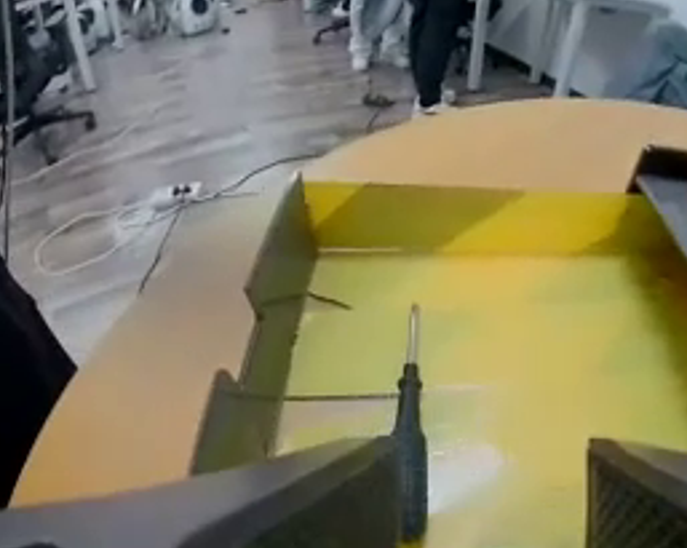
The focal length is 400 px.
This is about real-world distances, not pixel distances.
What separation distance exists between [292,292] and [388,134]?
0.200 metres

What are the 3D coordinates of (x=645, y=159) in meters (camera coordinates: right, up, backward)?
(0.158, 0.063, -0.167)

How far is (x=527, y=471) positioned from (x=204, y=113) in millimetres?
2428

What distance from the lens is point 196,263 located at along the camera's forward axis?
26.1 cm

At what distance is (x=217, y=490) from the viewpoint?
8.0 centimetres

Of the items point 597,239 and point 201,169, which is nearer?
point 597,239

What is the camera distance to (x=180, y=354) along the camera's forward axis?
217 millimetres

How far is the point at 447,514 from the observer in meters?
0.140

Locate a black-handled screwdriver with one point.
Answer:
[407,442]

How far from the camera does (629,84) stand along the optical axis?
102.7 cm

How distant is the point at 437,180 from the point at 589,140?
0.175m

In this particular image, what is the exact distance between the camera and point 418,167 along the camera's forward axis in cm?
30.6

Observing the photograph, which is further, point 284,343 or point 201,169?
point 201,169

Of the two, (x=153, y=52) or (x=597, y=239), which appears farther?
(x=153, y=52)

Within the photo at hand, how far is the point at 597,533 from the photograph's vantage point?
92 millimetres

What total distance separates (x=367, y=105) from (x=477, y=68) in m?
0.730

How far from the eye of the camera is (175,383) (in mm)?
206

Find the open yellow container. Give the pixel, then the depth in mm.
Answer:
(442, 220), 218 mm

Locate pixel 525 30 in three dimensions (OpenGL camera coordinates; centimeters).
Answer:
(111.0, 166.2, -222.2)
